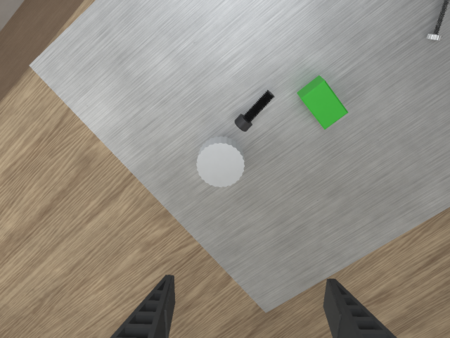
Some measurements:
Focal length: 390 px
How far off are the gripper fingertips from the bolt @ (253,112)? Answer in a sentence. From the fingertips, the distance to the bolt @ (253,112) comes to 28.9 centimeters.
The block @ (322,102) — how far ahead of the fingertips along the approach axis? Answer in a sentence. Only counting the approach direction, the block @ (322,102) is forward of the fingertip plane by 27.0 centimeters.
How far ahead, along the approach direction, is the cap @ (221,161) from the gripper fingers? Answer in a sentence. The cap @ (221,161) lies ahead of the gripper tips, along the gripper axis, by 28.0 centimeters.
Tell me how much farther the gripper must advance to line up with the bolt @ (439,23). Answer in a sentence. The fingertips would draw even with the bolt @ (439,23) after a forward move of 29.1 centimeters.
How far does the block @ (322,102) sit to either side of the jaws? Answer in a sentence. Compared with the fingertips, the block @ (322,102) sits off to the side by 8.7 centimeters to the right.
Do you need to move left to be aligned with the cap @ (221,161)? yes
